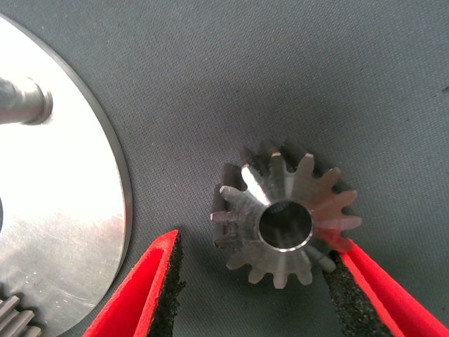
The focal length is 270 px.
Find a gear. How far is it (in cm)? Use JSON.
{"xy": [281, 225], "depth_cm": 8.7}
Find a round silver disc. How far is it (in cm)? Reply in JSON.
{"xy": [66, 186], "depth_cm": 9.1}
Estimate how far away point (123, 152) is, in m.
0.095
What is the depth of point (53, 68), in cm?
8.2
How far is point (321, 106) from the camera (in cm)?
9.0
